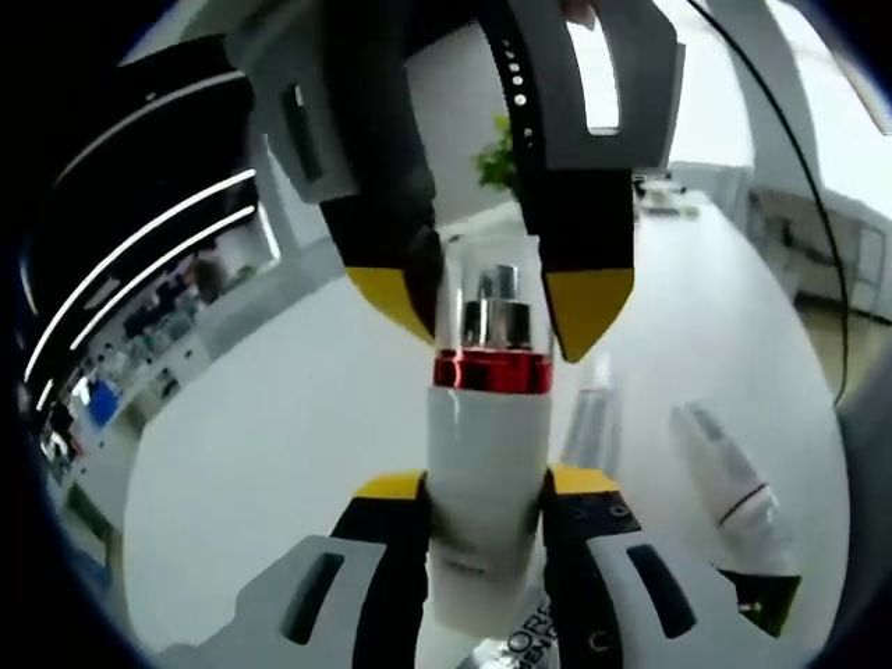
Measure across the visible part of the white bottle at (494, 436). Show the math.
True size ≈ 3.7 cm
Edges: (430, 434), (547, 438)
Apparent size = √((547 - 430)² + (438 - 434)²) = 117 px
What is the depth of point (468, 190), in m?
2.278
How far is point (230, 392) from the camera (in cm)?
40.8
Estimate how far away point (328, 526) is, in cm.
16.8
